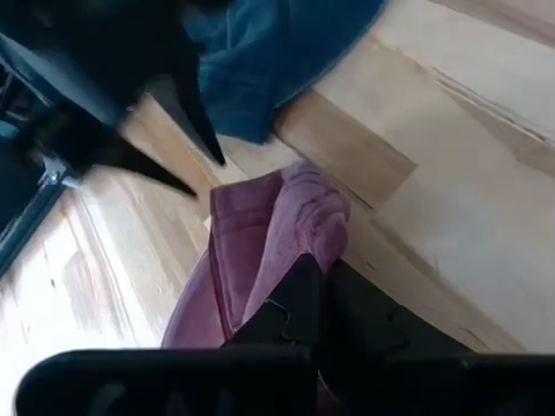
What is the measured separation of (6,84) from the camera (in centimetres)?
34.8

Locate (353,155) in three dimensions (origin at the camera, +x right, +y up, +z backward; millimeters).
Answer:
(49, 34, -237)

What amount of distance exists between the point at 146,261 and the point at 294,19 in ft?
0.740

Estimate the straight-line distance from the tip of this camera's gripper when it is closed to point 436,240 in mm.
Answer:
109

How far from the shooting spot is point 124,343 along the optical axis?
31.0 centimetres

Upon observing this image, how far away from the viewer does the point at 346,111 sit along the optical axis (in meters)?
0.250

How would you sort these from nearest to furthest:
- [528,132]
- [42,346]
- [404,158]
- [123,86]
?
[123,86] → [528,132] → [404,158] → [42,346]

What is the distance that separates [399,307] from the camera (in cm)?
7.3

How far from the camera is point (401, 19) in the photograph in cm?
24.5

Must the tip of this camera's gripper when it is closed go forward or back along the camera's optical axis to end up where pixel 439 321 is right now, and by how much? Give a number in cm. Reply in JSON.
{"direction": "forward", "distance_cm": 7.3}

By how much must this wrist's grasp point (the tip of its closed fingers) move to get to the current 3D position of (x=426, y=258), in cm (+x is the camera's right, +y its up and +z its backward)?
(6.4, -0.7, -8.6)

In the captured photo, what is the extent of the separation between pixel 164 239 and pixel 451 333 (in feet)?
0.755

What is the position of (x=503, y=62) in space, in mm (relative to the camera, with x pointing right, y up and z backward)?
(125, 80, -199)

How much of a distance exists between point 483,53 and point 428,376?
219mm

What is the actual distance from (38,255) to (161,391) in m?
0.475

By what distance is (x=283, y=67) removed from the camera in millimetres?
271

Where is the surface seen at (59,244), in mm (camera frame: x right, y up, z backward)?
(-235, -39, -412)

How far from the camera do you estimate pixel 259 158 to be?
283mm

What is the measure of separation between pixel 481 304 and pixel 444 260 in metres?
0.027

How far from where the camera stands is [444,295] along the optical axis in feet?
0.605

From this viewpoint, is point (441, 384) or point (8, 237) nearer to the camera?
point (441, 384)

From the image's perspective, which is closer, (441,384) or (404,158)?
(441,384)

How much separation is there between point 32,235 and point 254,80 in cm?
35.2

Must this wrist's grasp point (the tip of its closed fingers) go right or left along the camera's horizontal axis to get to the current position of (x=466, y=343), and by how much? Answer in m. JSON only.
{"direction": "right", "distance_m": 0.075}

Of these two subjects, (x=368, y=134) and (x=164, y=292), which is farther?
(x=164, y=292)

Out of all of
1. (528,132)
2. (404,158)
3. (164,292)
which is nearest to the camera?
(528,132)

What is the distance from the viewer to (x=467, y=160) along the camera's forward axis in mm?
196
